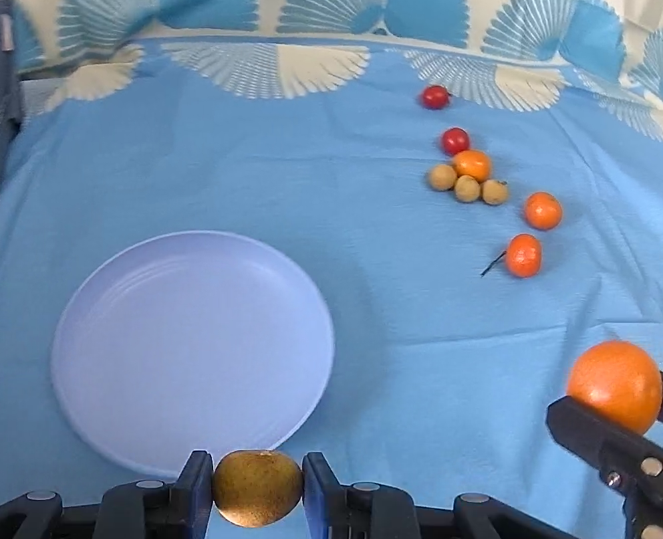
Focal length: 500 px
How much more distant than the spot at pixel <109, 378> is the cloth at <207, 177>? I need it in centimeters. Return JSON.
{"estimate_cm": 14.2}

Of the spot at pixel <117, 407> and the spot at pixel <207, 316>, which has the smaller depth? Return JSON.
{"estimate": "spot at pixel <117, 407>"}

Going by depth from the camera, is the spot at pixel <468, 531> the nearer one relative to the spot at pixel <131, 439>? Return JSON.
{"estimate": true}

